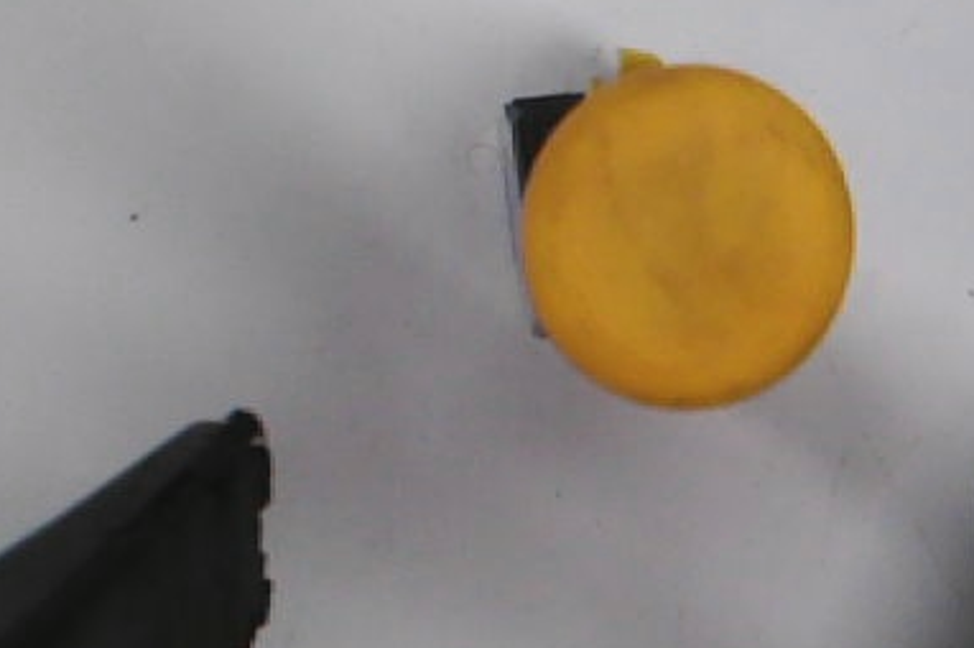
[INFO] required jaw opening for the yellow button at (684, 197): 38 millimetres
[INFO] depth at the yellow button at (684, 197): 139 millimetres
